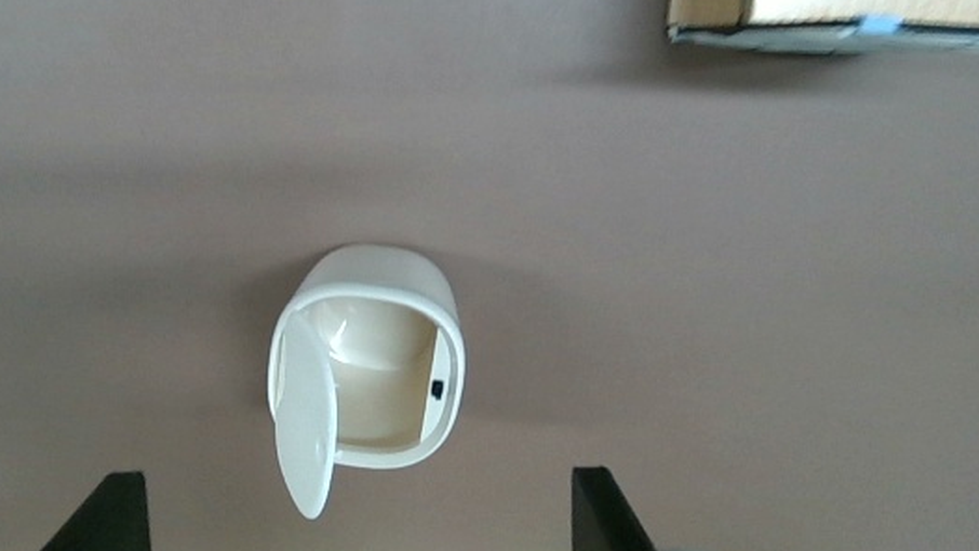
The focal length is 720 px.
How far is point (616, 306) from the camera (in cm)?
60.0
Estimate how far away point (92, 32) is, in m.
0.564
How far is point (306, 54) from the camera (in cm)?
56.2
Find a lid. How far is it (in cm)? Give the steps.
Pixel: (306, 410)
Edges: (306, 321), (306, 516)
Size in pixels = 516 - 321 = 195 px
True size ≈ 12.3 cm
Depth = focal length × true size / size in pixels = 720 × 12.3 / 195 = 45.4 cm
